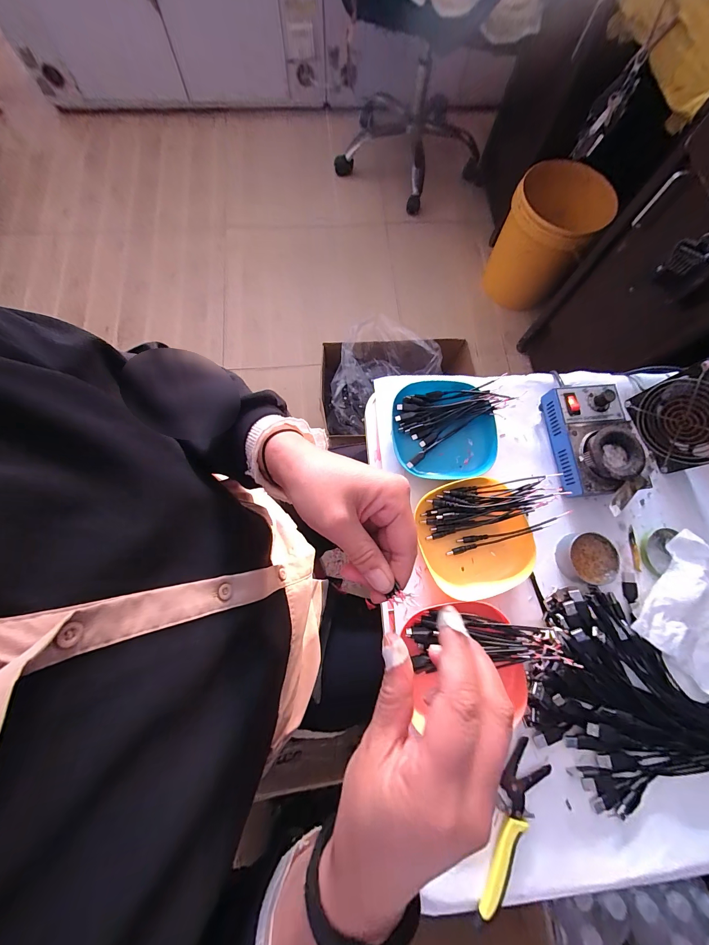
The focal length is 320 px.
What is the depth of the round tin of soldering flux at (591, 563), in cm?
41.8
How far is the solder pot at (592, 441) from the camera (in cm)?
44.3
